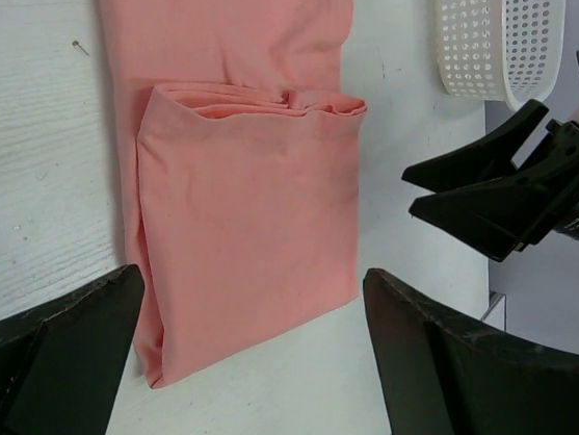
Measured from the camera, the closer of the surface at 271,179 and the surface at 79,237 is the surface at 79,237.
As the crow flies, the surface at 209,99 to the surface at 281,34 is 97 mm.
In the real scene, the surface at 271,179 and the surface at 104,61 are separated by 146 mm, point to point.
